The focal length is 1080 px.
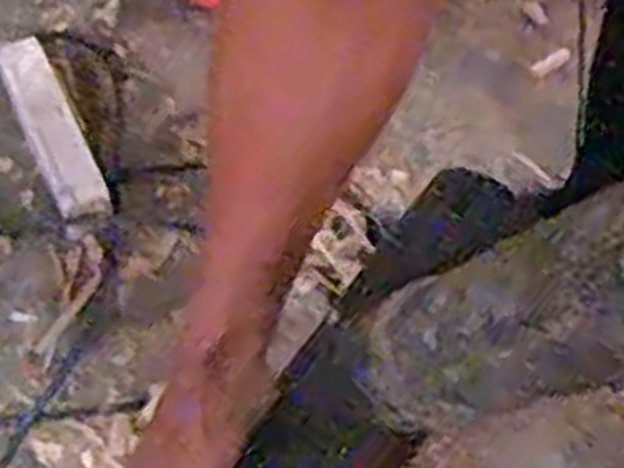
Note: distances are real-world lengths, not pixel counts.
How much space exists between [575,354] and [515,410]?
6.2 cm

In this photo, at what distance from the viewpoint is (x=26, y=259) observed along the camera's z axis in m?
0.856

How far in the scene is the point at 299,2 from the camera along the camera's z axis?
0.975 m

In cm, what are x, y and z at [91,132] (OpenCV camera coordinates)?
(-19.1, -8.8, 92.1)

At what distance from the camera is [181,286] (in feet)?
2.795

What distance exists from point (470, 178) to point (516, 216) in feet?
0.169

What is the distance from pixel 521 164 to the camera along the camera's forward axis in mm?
886

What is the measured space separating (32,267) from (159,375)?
0.472ft

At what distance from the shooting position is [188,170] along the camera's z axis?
90.3 centimetres

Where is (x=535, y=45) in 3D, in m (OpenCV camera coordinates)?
(0.199, -0.168, 0.967)

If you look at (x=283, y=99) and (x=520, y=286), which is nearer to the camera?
(x=520, y=286)

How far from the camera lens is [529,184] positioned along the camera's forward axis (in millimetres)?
871

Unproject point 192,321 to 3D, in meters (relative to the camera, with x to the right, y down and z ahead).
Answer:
(-0.092, 0.068, 0.831)

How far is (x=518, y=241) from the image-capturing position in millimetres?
851

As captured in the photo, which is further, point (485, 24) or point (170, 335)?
point (485, 24)

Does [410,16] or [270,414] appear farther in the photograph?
[410,16]

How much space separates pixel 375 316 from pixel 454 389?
0.080 metres

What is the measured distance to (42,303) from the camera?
844mm

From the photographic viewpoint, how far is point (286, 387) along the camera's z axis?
80.7cm

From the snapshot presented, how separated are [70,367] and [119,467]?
0.091 m

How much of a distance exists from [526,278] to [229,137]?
0.274 meters
